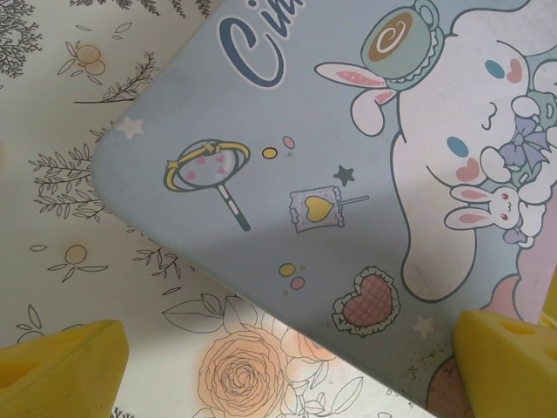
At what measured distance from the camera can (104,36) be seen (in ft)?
0.54

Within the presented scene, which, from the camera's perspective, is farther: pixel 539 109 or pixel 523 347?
pixel 539 109

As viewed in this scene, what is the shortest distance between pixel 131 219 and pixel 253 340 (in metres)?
0.09

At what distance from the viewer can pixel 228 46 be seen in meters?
0.10

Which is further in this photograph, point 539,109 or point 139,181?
point 539,109

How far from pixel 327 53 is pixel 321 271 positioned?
6.5cm

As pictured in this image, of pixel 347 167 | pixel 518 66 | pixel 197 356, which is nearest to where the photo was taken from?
pixel 347 167

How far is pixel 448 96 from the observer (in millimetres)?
109

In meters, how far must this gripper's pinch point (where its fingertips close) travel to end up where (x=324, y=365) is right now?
0.07

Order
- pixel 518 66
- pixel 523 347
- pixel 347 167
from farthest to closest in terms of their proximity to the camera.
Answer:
pixel 518 66
pixel 347 167
pixel 523 347

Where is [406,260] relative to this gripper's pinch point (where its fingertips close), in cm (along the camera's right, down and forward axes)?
(3.3, -2.0, 0.1)

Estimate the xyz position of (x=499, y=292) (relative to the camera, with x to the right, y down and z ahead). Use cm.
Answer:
(6.4, 2.4, 9.9)

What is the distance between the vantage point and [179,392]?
0.14 metres

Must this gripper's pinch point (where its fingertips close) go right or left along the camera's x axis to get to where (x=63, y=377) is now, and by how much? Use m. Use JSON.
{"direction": "left", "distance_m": 0.047}

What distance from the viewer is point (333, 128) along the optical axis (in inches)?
3.82

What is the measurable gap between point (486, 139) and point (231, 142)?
3.24 inches

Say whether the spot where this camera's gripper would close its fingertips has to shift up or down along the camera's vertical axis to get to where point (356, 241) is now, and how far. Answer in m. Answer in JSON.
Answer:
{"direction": "up", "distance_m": 0.026}

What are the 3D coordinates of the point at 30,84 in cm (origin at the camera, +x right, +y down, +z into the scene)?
(-11.4, -5.6, 15.2)

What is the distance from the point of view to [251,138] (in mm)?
91

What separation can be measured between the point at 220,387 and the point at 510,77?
0.538 ft

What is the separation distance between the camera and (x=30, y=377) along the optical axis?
0.211ft

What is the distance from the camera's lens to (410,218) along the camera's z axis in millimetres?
97

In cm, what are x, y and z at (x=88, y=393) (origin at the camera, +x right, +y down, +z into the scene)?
(-4.5, 4.2, 7.8)

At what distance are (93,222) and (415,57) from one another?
142 millimetres

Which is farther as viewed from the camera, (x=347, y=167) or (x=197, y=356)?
(x=197, y=356)

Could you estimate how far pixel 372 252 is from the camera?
0.09m

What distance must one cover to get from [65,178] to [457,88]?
0.16m
